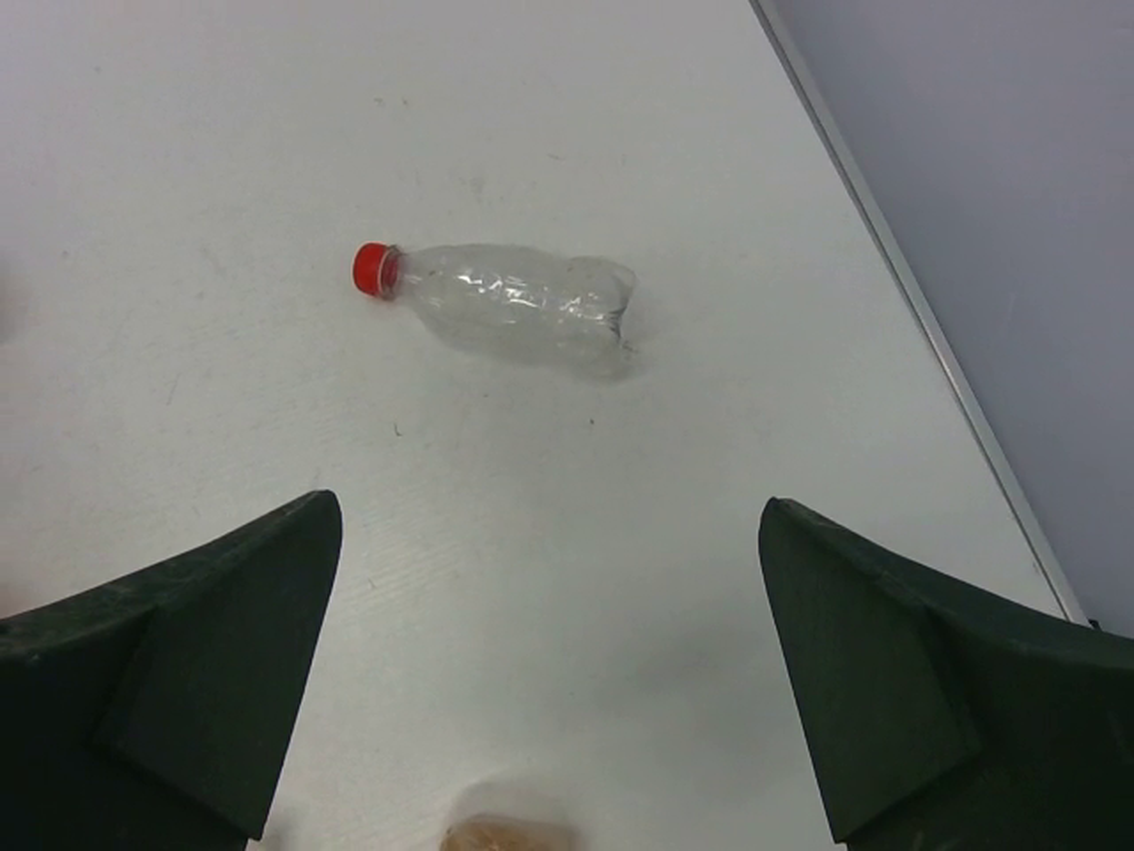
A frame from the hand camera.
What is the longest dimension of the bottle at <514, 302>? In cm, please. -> about 15.3 centimeters
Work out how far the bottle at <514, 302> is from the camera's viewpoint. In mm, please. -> about 368 millimeters
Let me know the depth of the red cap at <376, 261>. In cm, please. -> about 39.1 centimeters
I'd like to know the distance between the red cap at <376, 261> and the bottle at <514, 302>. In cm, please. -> about 8.7 centimeters
